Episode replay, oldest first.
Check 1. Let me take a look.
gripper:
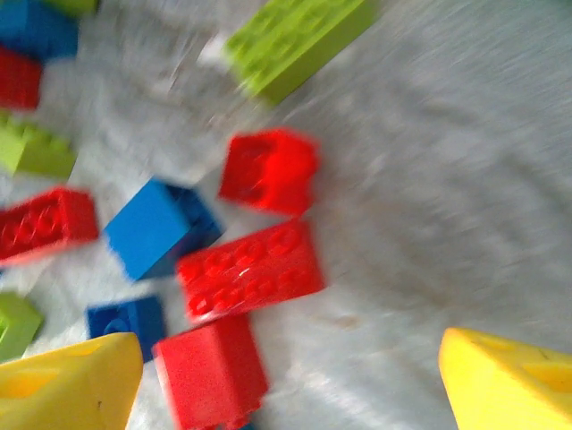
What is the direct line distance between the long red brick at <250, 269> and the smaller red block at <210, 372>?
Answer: 0.045 m.
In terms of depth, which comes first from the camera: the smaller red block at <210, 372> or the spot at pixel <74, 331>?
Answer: The smaller red block at <210, 372>.
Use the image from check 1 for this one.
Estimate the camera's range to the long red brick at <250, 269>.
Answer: 0.149 m.
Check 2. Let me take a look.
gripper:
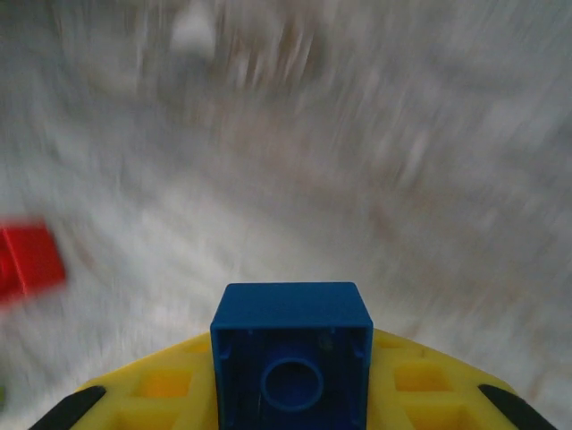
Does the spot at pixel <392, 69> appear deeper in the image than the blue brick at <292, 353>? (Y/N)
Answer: Y.
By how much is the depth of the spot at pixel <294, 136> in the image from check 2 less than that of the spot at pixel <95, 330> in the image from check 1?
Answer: 0.035 m.
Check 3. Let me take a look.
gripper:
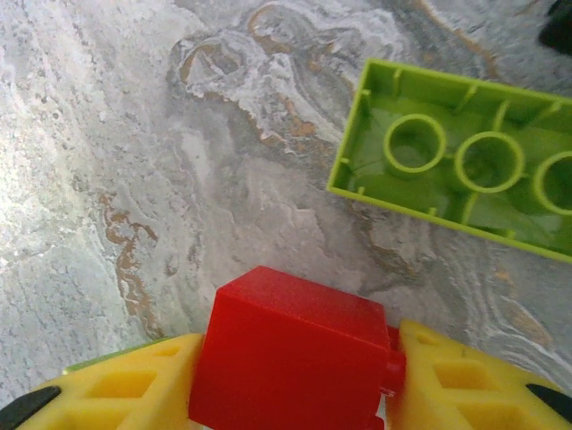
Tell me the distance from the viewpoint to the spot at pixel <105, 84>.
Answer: 0.124 m.
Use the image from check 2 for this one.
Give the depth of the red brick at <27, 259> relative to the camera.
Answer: 0.144 m.
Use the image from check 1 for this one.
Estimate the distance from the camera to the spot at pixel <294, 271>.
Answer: 0.142 m.
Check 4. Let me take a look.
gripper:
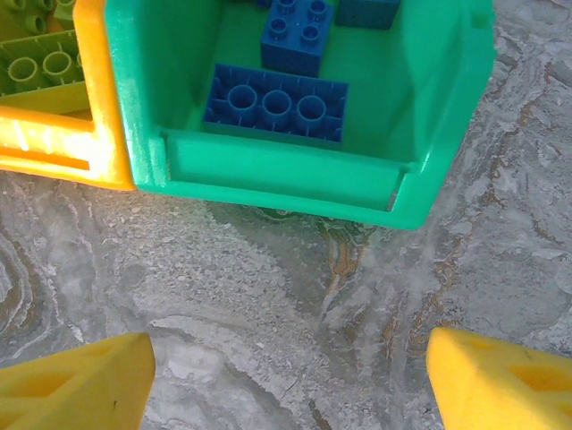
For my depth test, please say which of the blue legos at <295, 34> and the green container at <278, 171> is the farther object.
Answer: The blue legos.
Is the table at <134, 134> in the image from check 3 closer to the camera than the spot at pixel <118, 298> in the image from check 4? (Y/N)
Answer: Y.
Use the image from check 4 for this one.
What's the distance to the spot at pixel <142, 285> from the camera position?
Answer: 0.166 m.
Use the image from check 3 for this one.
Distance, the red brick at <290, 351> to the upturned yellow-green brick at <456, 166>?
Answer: 0.053 m.
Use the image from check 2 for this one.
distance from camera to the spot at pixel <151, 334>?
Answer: 0.154 m.
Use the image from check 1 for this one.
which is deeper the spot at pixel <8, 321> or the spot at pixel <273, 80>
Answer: The spot at pixel <8, 321>.
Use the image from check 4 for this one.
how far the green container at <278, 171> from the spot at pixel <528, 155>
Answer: 0.139 m.
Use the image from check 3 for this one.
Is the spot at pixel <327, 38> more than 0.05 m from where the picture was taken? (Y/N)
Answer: Y.
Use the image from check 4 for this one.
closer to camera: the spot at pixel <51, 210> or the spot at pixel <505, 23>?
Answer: The spot at pixel <51, 210>.
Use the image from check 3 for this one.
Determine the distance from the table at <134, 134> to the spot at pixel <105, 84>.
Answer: 0.023 m.
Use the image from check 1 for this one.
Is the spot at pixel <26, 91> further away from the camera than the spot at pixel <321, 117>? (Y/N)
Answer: Y.
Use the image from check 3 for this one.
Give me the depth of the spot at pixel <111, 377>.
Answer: 0.070 m.
